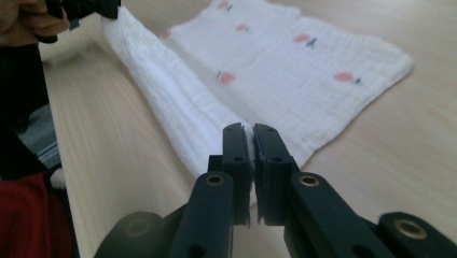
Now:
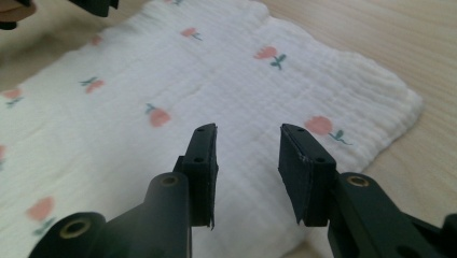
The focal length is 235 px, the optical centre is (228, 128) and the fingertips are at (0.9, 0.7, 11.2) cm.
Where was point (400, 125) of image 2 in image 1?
[398, 74]
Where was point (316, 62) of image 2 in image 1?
[338, 42]
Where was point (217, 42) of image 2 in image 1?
[263, 33]
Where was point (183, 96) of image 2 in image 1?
[243, 65]
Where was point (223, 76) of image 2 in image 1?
[271, 53]
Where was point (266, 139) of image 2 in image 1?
[308, 86]
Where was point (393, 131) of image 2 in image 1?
[394, 77]
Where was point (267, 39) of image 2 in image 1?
[301, 30]
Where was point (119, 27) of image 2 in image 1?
[184, 26]
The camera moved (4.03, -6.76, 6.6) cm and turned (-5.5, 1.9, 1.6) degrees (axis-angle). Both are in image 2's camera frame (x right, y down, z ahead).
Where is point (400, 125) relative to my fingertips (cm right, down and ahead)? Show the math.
Same point in image 1: (398, 74)
Lens distortion: small
Without the rotation = (398, 74) rotated by (5.5, -1.9, -1.6) degrees = (389, 47)
Shift in y = 47 - 125 = -78 px
Pixels from centre = 47 - 128 = -81 px
Depth = (focal length * move down - pixels from centre * move ahead) / shift = (235 * (-6.76) - (-81) * 6.6) / (-78) = (-1588.6 - (-534.6)) / (-78) = -1054 / (-78) = 13.5 cm
Right of the camera = (x - centre x) * depth / focal length = (400 - 228) * 13.5 / 235 = 9.9 cm
Down from the camera = (y - centre y) * depth / focal length = (125 - 128) * 13.5 / 235 = -0.2 cm
Offset = (right, down, depth) - fingertips = (9.9, -0.2, 13.5) - (0.9, 0.7, 11.2) = (9.0, -0.9, 2.3) cm
If I closed now, would that point be between the fingertips? no
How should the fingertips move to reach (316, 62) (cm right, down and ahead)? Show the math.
Same point in image 1: (338, 42)
Lens distortion: small
Without the rotation = (338, 42) rotated by (5.5, -1.9, -1.6) degrees = (330, 14)
Shift in y = 14 - 62 = -48 px
Pixels from centre = 14 - 128 = -114 px
Depth = (focal length * move down - pixels from centre * move ahead) / shift = (235 * (-6.76) - (-114) * 6.6) / (-48) = (-1588.6 - (-752.4)) / (-48) = -836.2 / (-48) = 17.4 cm
Right of the camera = (x - centre x) * depth / focal length = (316 - 228) * 17.4 / 235 = 6.5 cm
Down from the camera = (y - centre y) * depth / focal length = (62 - 128) * 17.4 / 235 = -4.9 cm
Offset = (right, down, depth) - fingertips = (6.5, -4.9, 17.4) - (0.9, 0.7, 11.2) = (5.6, -5.6, 6.2) cm
If I closed now, would that point be between the fingertips? no
